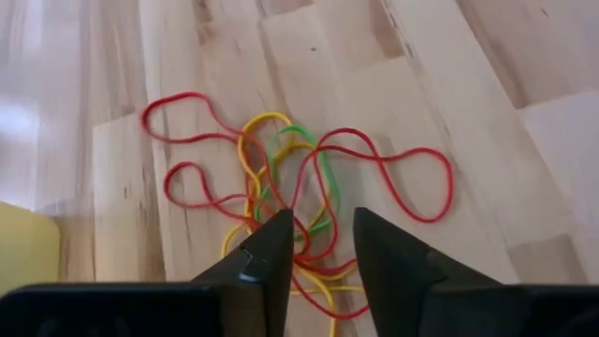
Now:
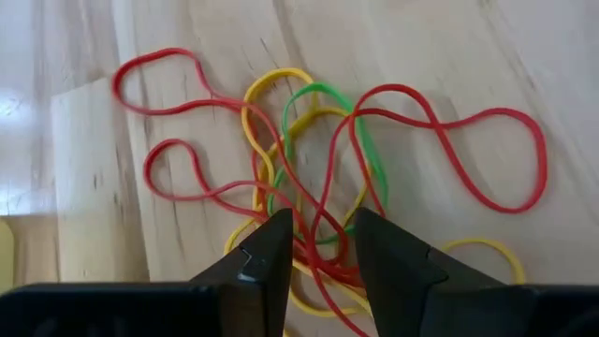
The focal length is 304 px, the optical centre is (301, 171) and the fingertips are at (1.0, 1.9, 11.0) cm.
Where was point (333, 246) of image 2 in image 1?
[301, 243]
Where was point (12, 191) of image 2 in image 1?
[60, 197]
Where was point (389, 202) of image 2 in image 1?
[340, 213]
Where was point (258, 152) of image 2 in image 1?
[250, 173]
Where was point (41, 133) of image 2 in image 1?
[84, 153]
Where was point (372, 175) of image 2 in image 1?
[330, 193]
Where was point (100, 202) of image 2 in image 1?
[129, 208]
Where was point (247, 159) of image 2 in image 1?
[241, 178]
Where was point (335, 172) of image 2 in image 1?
[304, 190]
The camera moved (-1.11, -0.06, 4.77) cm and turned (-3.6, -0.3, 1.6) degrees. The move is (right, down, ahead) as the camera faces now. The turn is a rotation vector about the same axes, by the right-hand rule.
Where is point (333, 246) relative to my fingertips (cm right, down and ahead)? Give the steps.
In image 1: (301, 243)
Lens distortion: small
Corrected for the turn = (301, 243) rotated by (3.6, 0.3, -1.6) degrees = (304, 223)
Disparity in x = 304 − 333 = -29 px
Pixels from centre = 304 − 301 = 3 px
Depth = (focal length × move right − pixels from centre × move ahead) ÷ disparity = (304 × (-1.11) − 3 × 4.77) ÷ (-29) = (-337.44 − 14.31) ÷ (-29) = -351.75 ÷ (-29) = 12.1 cm
Right of the camera = (x − centre x) × depth ÷ focal length = (333 − 301) × 12.1 ÷ 304 = 1.3 cm
Down from the camera = (y − centre y) × depth ÷ focal length = (246 − 171) × 12.1 ÷ 304 = 3.0 cm
From the fingertips = (right, down, depth) − fingertips = (1.3, 3.0, 12.1) − (1.0, 1.9, 11.0) = (0.3, 1.1, 1.1) cm
If I closed now, would that point be between the fingertips? maybe
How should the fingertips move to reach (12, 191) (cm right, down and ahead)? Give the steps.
In image 1: (60, 197)
Lens distortion: small
Corrected for the turn = (60, 197) rotated by (3.6, 0.3, -1.6) degrees = (64, 184)
Disparity in x = 64 − 12 = 52 px
Pixels from centre = 64 − 301 = -237 px
Depth = (focal length × move right − pixels from centre × move ahead) ÷ disparity = (304 × (-1.11) − (-237) × 4.77) ÷ 52 = (-337.44 − (-1130.49)) ÷ 52 = 793.05 ÷ 52 = 15.3 cm
Right of the camera ≈ -14.8 cm
Down from the camera ≈ 1.0 cm
From the fingertips = (right, down, depth) − fingertips = (-14.8, 1.0, 15.3) − (1.0, 1.9, 11.0) = (-15.8, -0.9, 4.3) cm
If I closed now, would that point be between the fingertips? no
